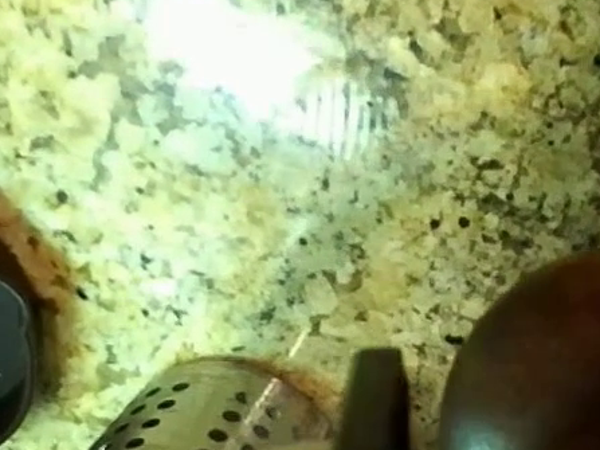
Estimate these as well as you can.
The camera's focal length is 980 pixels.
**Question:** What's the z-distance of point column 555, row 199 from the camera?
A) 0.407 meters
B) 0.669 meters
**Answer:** A

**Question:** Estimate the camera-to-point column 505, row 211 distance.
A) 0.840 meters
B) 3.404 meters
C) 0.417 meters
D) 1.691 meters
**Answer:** C

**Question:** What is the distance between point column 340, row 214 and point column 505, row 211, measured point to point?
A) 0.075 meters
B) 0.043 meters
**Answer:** A

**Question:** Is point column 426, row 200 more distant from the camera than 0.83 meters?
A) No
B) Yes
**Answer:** A

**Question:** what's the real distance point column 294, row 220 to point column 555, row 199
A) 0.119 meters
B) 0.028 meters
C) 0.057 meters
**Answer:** A

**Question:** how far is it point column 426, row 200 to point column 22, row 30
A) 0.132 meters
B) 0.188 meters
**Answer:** B

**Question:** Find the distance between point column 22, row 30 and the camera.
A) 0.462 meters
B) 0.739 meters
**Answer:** A

